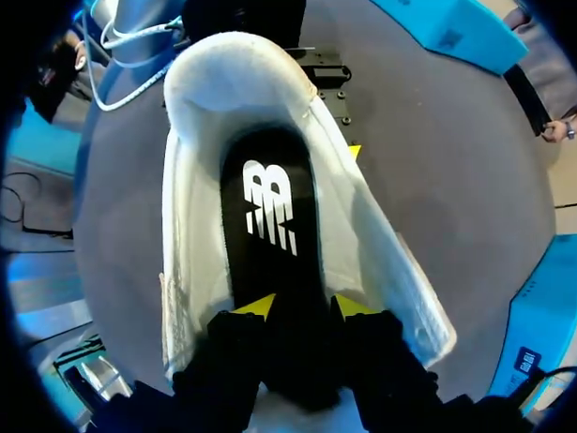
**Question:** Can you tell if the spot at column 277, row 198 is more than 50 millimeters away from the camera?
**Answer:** Yep.

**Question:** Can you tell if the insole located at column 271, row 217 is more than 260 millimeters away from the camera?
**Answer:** Nope.

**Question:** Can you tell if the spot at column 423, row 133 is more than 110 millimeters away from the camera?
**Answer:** Yep.

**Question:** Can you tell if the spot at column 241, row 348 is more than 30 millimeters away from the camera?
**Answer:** Yep.

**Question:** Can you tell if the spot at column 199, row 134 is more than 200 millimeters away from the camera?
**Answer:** Nope.

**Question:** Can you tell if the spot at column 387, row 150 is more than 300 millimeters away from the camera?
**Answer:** Nope.

